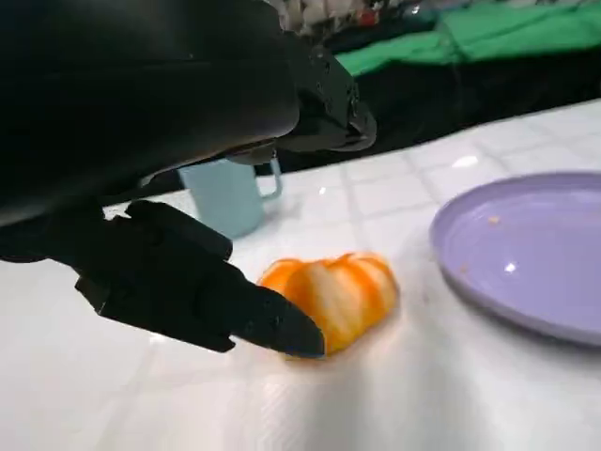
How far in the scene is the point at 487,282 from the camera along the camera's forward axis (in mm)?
265

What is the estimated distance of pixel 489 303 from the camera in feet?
0.733

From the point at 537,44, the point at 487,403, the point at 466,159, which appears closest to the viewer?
the point at 487,403

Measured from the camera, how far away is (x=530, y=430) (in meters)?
0.176

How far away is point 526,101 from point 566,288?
582 mm

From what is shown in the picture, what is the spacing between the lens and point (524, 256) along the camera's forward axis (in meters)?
0.278

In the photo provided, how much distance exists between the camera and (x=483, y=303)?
0.229 meters

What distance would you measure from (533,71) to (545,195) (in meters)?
0.472

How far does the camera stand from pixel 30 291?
42.2 centimetres

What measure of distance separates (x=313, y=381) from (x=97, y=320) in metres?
0.226

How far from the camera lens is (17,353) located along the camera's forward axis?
324 millimetres

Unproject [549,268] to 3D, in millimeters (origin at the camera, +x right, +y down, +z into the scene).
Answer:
(175, 30, 262)

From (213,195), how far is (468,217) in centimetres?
24.3

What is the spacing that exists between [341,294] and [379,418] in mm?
75

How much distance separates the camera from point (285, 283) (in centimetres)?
24.1

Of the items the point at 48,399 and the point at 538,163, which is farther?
the point at 538,163

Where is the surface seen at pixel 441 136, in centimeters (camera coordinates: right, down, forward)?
(26.7, -17.8, 72.4)

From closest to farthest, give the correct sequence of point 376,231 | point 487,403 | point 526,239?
point 487,403
point 526,239
point 376,231

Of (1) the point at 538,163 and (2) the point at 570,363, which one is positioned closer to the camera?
(2) the point at 570,363

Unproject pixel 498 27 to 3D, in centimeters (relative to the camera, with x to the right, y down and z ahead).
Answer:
(36.4, -37.8, 69.1)

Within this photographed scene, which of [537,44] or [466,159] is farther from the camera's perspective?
[537,44]

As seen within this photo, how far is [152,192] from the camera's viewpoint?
634mm

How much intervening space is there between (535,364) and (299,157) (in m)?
0.468
